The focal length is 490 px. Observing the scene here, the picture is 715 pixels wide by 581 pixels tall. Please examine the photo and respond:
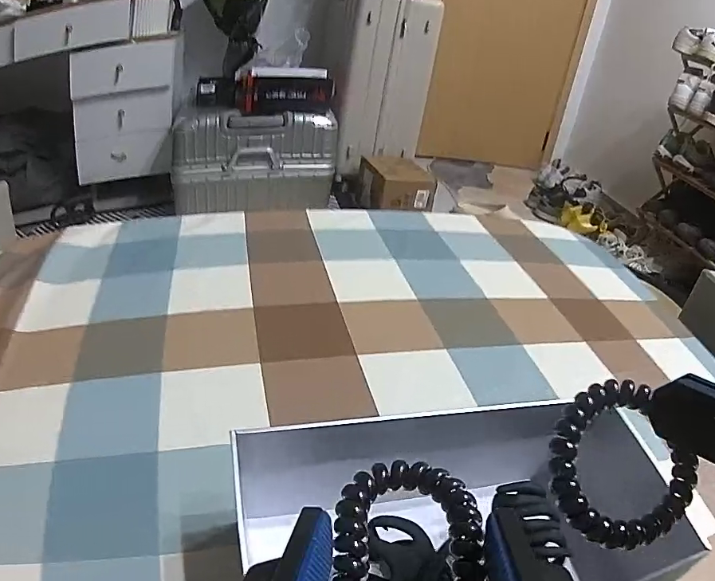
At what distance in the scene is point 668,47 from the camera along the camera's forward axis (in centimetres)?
162.6

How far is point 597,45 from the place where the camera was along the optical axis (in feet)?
6.72

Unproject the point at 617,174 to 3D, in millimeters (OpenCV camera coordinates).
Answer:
(1168, -599, 2019)

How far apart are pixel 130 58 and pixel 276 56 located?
496 millimetres

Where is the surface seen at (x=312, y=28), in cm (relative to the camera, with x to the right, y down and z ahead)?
(-20.8, -109.9, 182.5)

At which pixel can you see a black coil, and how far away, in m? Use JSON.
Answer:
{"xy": [408, 559], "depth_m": 0.167}

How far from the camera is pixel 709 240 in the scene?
4.220 feet

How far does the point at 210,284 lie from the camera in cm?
38.2

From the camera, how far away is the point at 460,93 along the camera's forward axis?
213.7 cm

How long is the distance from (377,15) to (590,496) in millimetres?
1534

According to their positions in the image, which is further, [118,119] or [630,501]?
[118,119]

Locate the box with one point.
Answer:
[663, 535]

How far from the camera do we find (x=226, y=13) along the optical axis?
4.996 feet

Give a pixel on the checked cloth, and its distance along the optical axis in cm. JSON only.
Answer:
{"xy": [105, 352], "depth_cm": 30.3}

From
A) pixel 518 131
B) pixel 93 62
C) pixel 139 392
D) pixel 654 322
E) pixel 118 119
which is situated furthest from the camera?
pixel 518 131

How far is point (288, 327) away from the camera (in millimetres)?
346

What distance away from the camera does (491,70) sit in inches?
82.51

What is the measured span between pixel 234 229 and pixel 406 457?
0.32 meters

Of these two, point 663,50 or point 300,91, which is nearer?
point 300,91

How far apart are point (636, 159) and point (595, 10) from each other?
2.700 ft
